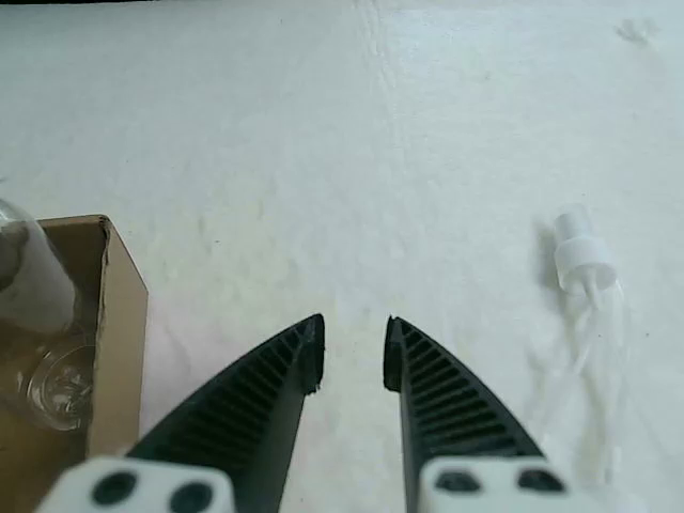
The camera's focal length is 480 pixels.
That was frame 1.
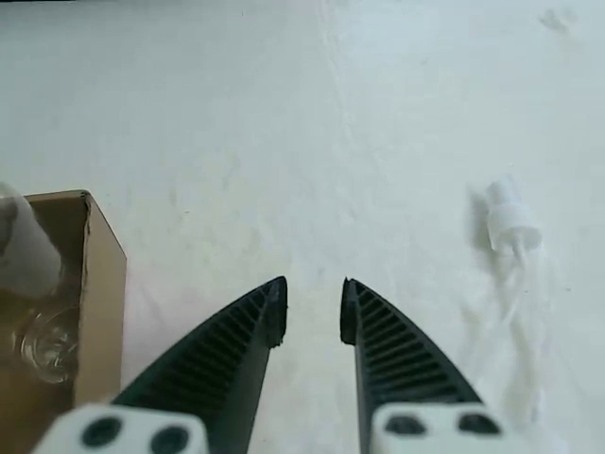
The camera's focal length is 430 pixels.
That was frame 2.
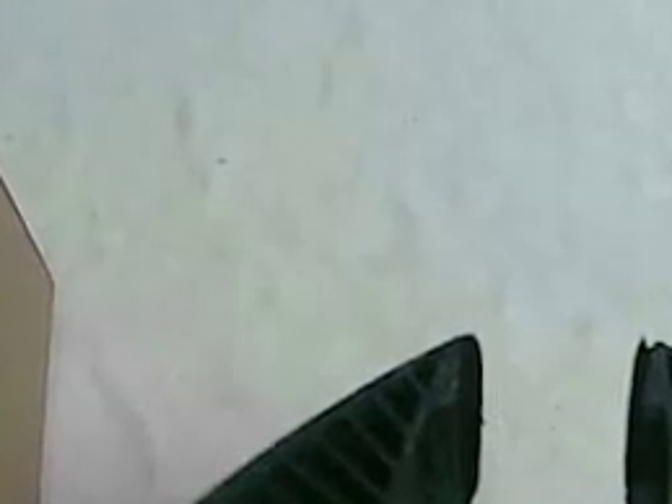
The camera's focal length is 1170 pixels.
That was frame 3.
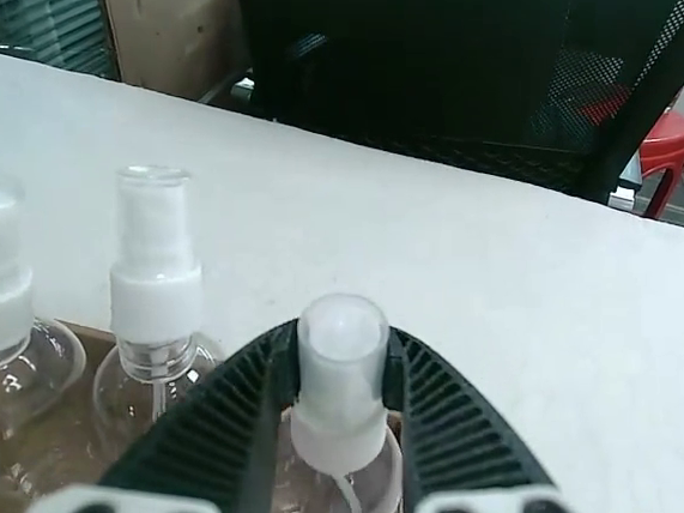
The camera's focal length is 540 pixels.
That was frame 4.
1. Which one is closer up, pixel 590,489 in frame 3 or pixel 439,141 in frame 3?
Pixel 590,489 in frame 3
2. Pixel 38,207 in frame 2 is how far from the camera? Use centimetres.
About 16.7 cm
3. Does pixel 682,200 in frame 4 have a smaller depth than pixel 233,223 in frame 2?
No
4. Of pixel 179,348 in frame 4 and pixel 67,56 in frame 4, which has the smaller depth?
Pixel 179,348 in frame 4
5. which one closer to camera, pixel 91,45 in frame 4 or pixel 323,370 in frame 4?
Pixel 323,370 in frame 4
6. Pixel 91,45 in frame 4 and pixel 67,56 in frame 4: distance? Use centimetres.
About 4.9 cm
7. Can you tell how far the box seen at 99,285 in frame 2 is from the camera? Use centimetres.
About 16.4 cm
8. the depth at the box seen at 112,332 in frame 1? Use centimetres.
About 15.9 cm
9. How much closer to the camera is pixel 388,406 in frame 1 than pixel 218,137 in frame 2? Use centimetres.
7.4 cm
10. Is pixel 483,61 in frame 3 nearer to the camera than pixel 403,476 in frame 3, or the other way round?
Pixel 403,476 in frame 3
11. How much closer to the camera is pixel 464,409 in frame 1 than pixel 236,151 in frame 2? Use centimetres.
16.7 cm
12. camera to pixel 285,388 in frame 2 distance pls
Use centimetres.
About 18.5 cm
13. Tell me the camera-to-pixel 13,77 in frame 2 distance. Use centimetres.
About 29.0 cm
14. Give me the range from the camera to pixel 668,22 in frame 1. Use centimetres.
About 37.4 cm
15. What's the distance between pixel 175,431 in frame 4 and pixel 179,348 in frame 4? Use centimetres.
About 5.7 cm
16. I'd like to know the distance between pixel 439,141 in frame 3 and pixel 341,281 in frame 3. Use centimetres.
About 3.8 cm
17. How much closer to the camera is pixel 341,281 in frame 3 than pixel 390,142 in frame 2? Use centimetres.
4.9 cm
